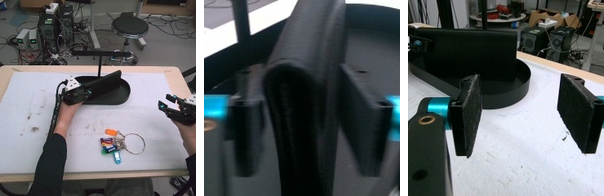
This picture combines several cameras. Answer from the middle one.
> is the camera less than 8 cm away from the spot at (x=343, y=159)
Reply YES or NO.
NO
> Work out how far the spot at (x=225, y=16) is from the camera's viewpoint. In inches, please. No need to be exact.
around 73 in
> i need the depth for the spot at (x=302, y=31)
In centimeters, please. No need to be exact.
around 8 cm
